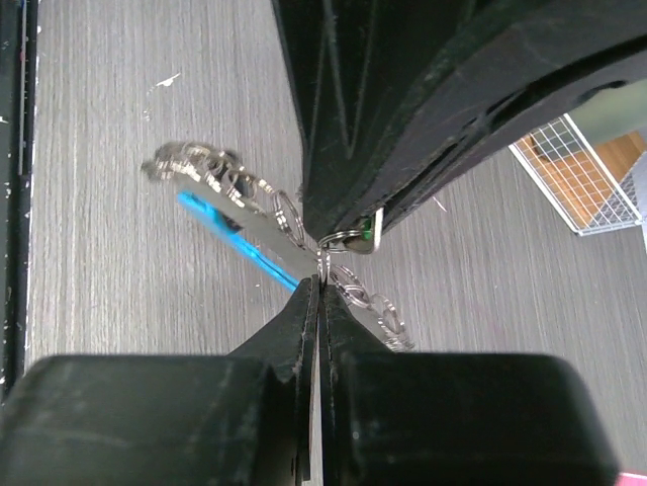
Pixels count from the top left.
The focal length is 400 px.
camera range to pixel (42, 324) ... 291 millimetres
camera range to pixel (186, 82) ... 356 millimetres
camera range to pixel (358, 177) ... 93 millimetres
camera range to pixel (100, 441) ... 30 millimetres
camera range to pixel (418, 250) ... 410 millimetres
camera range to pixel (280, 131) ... 379 millimetres
